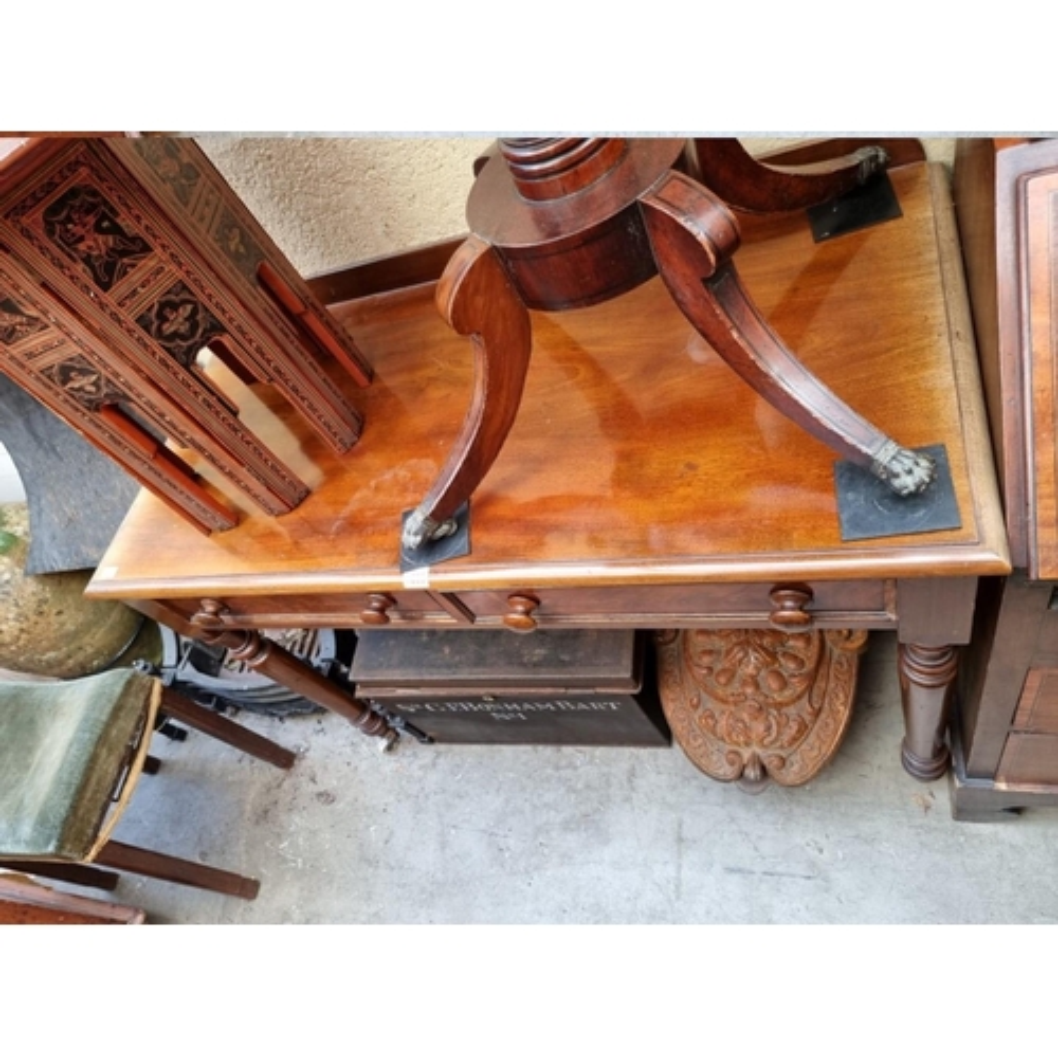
Operator: How far off is the carved wooden panel seen at x=758, y=699 from the mahogany side table seen at x=635, y=475? Answer in feet.
Robot: 2.2 ft
Operator: How far off is the surface at x=582, y=673 from the drawer front seen at x=688, y=606? Answer in feet.
Robot: 1.2 ft
Operator: How far off is the surface at x=392, y=225 from the surface at x=692, y=648? Answer in feet.
Robot: 2.7 ft
